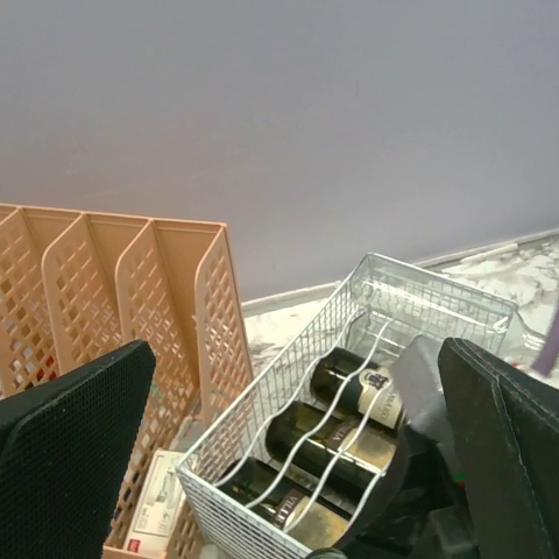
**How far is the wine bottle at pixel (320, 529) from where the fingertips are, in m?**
0.375 metres.

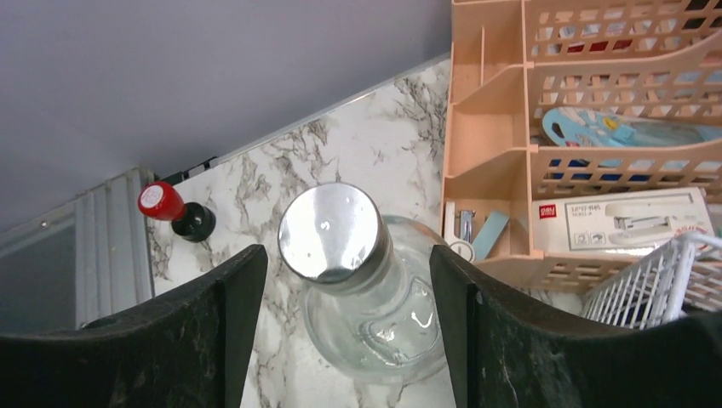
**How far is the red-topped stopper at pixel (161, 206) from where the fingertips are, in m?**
0.265 metres.

